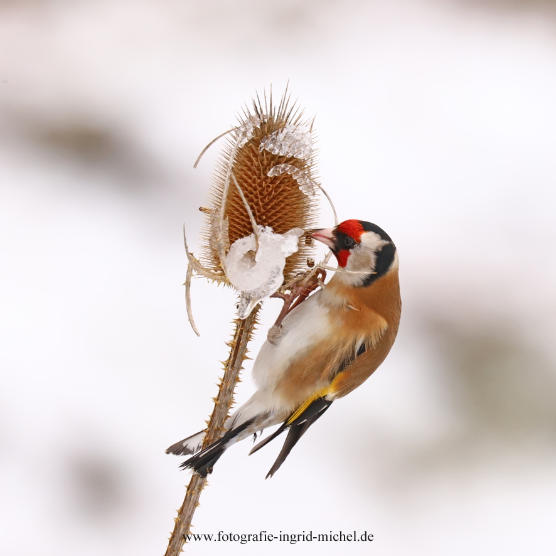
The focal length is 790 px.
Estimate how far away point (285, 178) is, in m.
0.28
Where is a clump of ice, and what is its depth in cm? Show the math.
Pixel: (259, 265)
Opposite edges: (238, 313), (293, 228)
Size in the image = √((293 - 238)² + (313 - 228)²) = 101 px
True size ≈ 3.5 cm
Distance = focal length × true size / size in the image = 790 × 3.5 / 101 = 27.4 cm
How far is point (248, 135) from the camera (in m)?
0.28
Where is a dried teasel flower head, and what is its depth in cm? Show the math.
Pixel: (261, 202)
Opposite edges: (242, 317), (283, 96)
Size in the image = √((283 - 242)² + (317 - 96)²) = 225 px
True size ≈ 8.0 cm
Distance = focal length × true size / size in the image = 790 × 8.0 / 225 = 28.1 cm
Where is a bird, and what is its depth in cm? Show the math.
Pixel: (317, 347)
Opposite edges: (206, 475), (394, 245)
Size in the image = √((394 - 206)² + (475 - 245)²) = 297 px
True size ≈ 11.6 cm
Distance = focal length × true size / size in the image = 790 × 11.6 / 297 = 30.9 cm
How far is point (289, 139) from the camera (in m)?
0.28
